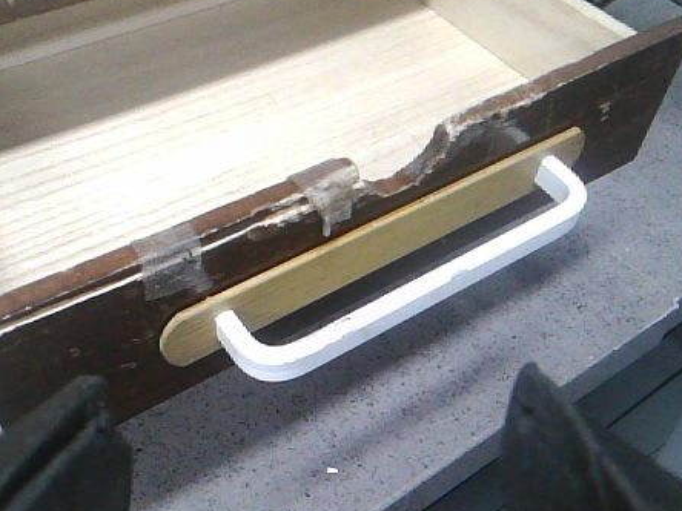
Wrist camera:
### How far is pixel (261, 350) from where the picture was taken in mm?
252

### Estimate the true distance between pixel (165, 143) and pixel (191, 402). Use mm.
142

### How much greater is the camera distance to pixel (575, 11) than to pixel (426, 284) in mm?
92

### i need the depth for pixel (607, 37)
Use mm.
364

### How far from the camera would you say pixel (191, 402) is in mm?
409

